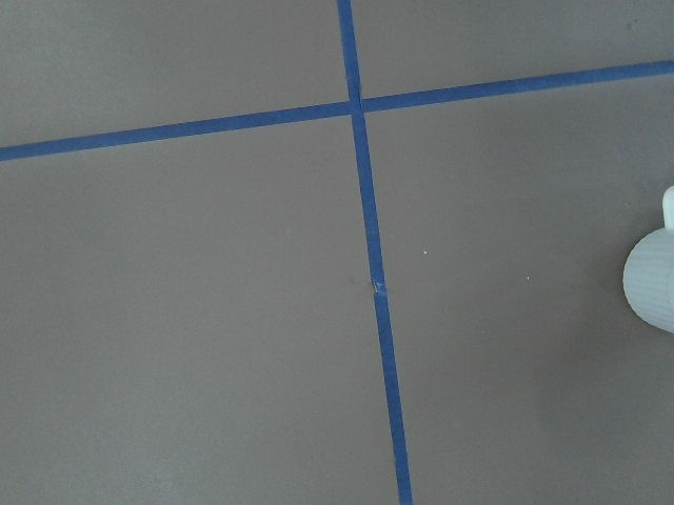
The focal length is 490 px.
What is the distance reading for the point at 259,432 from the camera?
37.3cm

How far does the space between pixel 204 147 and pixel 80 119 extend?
3.74 inches

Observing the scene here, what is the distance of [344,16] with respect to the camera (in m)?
0.360

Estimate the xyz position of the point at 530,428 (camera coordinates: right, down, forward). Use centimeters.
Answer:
(14.7, 13.2, 37.3)

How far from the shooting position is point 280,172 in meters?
0.365

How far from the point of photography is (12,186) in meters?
0.366

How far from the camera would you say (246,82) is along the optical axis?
0.362 m

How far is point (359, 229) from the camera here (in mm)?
367

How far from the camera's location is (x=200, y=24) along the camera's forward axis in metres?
0.360

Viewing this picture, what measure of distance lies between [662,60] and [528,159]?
0.123 metres

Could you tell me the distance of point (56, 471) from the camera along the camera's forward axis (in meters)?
0.376

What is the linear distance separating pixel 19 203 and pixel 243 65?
19.8 centimetres

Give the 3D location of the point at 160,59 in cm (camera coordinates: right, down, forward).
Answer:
(-13.1, -14.5, 36.2)

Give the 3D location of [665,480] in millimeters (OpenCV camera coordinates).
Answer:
(252, 174, 374)

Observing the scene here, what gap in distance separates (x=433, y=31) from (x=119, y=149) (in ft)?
0.816

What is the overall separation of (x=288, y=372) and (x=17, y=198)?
0.795 feet

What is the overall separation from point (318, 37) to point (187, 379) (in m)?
0.274

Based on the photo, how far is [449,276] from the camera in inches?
14.53
